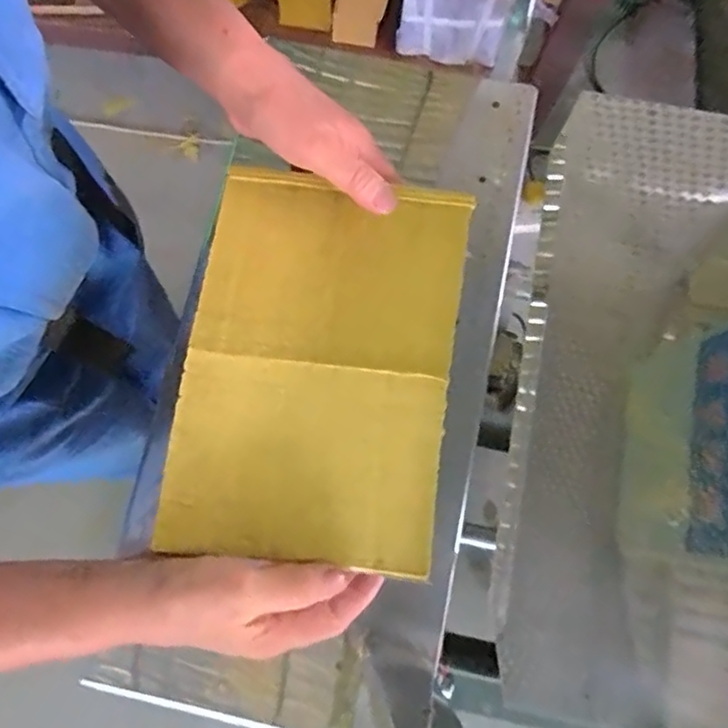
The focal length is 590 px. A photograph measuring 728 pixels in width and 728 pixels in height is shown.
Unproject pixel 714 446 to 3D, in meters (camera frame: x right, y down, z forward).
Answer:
(0.362, 0.089, 0.652)

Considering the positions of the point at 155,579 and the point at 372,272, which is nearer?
the point at 155,579

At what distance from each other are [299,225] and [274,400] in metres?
0.12

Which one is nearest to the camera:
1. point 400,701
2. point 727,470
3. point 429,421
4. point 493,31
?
point 429,421

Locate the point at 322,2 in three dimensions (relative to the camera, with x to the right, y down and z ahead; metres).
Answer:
(-0.077, -0.595, 0.987)

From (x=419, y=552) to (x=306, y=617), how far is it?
7.6cm

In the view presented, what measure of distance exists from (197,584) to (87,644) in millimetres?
64

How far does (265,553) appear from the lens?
336 mm

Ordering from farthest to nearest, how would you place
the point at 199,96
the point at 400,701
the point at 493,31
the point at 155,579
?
the point at 199,96
the point at 493,31
the point at 400,701
the point at 155,579

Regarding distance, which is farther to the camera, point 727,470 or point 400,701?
point 727,470

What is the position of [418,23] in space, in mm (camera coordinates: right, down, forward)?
(78, -536, 957)

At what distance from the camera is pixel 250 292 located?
1.231ft

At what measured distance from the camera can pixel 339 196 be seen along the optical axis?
0.39 meters

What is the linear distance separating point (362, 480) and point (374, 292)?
0.12 metres

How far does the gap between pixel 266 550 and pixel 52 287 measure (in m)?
0.18

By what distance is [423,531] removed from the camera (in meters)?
0.35

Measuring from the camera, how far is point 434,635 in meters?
0.44

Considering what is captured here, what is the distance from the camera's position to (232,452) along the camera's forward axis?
34.5 centimetres

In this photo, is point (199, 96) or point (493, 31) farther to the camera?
point (199, 96)

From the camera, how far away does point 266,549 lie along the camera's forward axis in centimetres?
33.6

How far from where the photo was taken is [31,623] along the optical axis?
29.0 centimetres

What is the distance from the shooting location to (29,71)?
9.51 inches

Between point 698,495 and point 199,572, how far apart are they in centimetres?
55.3
